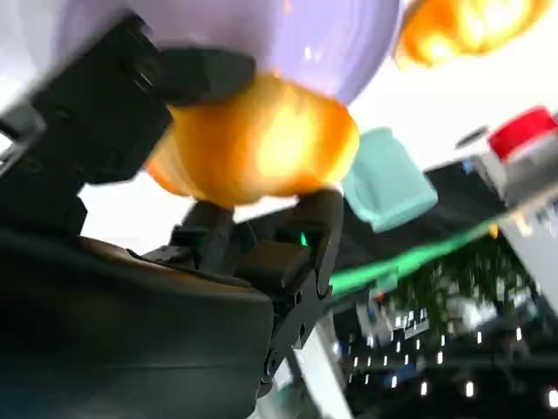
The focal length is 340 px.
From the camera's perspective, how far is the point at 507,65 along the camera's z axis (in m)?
0.369

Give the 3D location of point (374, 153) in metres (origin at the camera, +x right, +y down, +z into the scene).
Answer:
(0.103, -0.064, 0.370)

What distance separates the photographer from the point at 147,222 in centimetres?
36.7

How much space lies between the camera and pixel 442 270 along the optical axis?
3967 mm

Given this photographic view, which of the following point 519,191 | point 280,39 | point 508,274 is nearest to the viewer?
point 280,39

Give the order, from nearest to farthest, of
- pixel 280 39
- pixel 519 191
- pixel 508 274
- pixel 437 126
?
pixel 280 39, pixel 437 126, pixel 519 191, pixel 508 274

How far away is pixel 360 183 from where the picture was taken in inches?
14.41

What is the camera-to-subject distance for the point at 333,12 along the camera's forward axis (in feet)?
0.652

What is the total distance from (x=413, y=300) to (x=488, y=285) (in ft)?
2.681

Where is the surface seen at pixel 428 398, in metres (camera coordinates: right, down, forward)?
(1.851, 2.312, 4.203)

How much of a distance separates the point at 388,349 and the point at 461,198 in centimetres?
403.0

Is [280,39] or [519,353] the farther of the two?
[519,353]

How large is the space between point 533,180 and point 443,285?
8.625 ft

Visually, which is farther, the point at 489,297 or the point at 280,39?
the point at 489,297

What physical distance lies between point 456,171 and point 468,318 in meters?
3.635

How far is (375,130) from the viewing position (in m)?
0.381

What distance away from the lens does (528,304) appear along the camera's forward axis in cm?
381.6

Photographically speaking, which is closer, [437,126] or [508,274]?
[437,126]

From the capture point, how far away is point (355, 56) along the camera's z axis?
0.230 metres

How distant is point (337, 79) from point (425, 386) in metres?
4.929

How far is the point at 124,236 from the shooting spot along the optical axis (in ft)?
1.243

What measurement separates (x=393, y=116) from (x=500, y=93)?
172mm

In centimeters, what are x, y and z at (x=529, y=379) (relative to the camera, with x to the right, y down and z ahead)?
(280.3, 187.0, 379.1)
